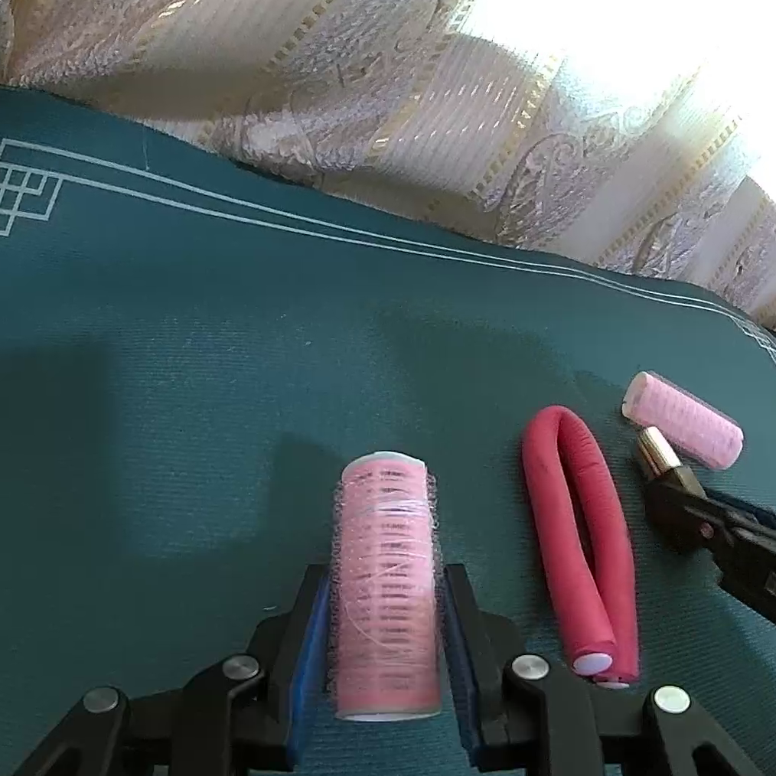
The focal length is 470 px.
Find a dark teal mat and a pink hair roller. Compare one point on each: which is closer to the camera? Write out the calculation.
Dark teal mat: at (88, 392), depth: about 16.1 cm
Pink hair roller: at (386, 575), depth: about 10.6 cm
Compare the depths: 10.6 < 16.1
Answer: pink hair roller
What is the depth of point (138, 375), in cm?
17.2
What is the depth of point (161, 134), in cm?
21.8
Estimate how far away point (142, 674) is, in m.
0.105
